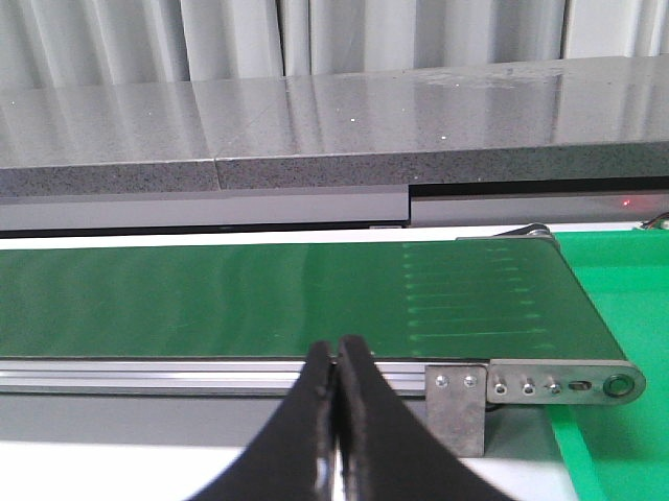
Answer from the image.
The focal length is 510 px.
1. Verify: pixel (185,375) has smaller depth from the camera than pixel (123,165).
Yes
2. Verify: pixel (97,195) has smaller depth from the camera than pixel (558,361).
No
3. Verify: pixel (70,468) has smaller depth from the camera than pixel (612,144).
Yes
4. What's the camera's distance to pixel (276,193)?
About 60.8 cm
5. Measure the straight-line distance from pixel (612,144) to pixel (123,165).
About 53.4 cm
